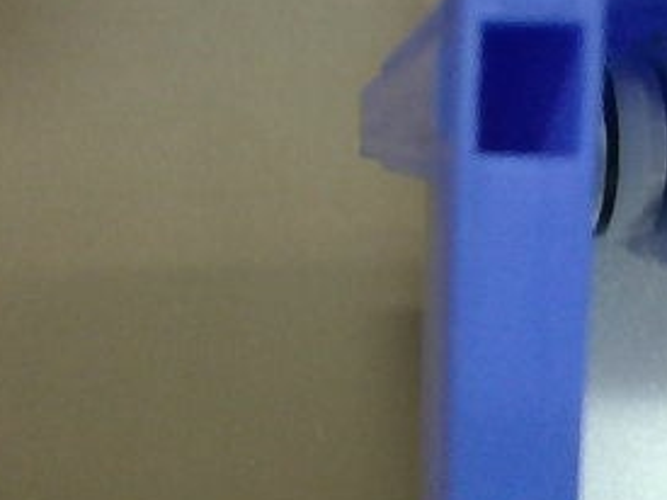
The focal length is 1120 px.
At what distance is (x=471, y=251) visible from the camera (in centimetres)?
9.2

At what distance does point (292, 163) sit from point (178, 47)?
0.044 metres

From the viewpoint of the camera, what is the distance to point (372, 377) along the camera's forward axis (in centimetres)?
31.8

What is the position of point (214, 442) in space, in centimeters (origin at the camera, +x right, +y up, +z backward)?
(-3.4, -5.5, -32.1)

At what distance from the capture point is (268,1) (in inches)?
12.50

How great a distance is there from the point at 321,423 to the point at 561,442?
22.9 centimetres

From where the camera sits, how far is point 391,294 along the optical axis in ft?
1.039

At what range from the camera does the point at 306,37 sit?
1.040ft

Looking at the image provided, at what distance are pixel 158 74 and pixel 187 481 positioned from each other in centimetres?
11.4

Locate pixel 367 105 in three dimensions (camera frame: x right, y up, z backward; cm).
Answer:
(0.9, 3.7, -29.9)

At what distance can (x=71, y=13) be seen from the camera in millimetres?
320

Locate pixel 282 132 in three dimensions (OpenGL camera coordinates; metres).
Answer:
(-0.014, 0.032, -0.318)

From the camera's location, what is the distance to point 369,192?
0.317 m

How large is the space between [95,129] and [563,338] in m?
0.246

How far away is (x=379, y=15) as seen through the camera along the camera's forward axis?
0.316 metres

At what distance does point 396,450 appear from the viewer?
0.318 m

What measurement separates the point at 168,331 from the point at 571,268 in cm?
23.9
